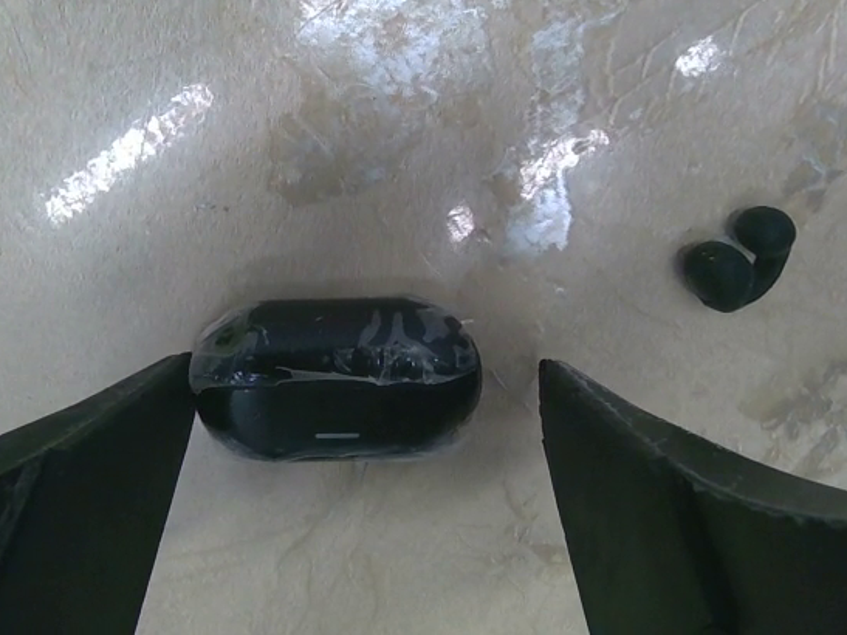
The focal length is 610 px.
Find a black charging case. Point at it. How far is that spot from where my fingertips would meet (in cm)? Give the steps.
Where the fingertips would meet: at (365, 367), depth: about 14.8 cm
Black charging case: at (293, 378), depth: about 13.1 cm
Ahead = object depth - fingertip depth = 13.1 - 14.8 = -1.7 cm
Right of the fingertips: about -1.5 cm
Down from the fingertips: about -0.1 cm
Straight-line distance = sqrt(ahead^2 + right^2 + down^2) = sqrt((-1.7)^2 + (-1.5)^2 + (-0.1)^2) = 2.3 cm
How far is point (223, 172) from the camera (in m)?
0.140
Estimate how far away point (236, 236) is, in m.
0.145
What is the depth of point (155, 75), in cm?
13.3
